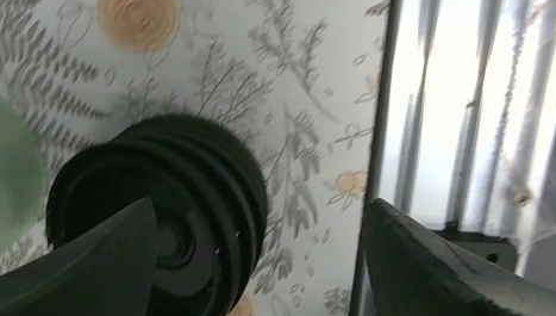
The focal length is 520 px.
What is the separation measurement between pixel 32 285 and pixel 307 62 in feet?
0.645

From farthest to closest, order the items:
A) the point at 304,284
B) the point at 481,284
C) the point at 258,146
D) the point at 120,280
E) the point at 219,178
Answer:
the point at 304,284 > the point at 258,146 > the point at 219,178 > the point at 120,280 > the point at 481,284

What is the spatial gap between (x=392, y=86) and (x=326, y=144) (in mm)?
45

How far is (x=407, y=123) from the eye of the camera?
0.270 meters

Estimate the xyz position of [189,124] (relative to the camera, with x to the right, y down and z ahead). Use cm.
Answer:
(-4.1, -1.6, 23.8)

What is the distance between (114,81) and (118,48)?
1.7cm

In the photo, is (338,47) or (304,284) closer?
(338,47)

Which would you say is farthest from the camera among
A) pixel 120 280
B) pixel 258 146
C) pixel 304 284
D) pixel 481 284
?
pixel 304 284

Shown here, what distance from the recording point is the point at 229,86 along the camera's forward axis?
0.863ft

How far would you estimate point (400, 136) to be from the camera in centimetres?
27.2

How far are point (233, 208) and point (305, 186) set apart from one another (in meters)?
0.079

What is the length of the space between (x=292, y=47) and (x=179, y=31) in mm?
57

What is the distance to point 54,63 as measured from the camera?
258 mm

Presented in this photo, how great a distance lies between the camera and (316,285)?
300 millimetres

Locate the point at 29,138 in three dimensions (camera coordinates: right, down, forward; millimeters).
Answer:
(-131, -10, 266)

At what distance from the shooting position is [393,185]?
0.281 meters

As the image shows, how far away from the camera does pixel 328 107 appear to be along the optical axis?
26.7 centimetres

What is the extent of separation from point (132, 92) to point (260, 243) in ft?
0.342

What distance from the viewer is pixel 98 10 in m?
0.251

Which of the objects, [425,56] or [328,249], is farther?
[328,249]

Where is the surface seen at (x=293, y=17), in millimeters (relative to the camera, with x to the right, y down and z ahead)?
(7, -69, 252)

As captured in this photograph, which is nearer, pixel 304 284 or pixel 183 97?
pixel 183 97

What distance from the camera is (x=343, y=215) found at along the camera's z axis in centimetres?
28.6
